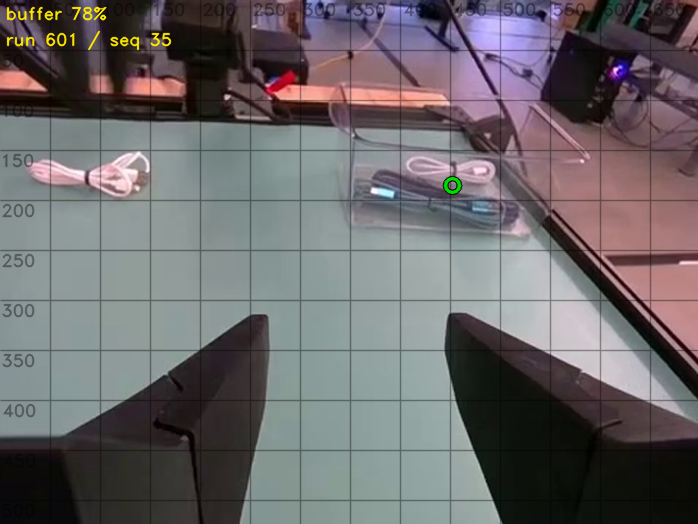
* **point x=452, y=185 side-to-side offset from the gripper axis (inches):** right 4
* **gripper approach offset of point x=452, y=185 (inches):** 14
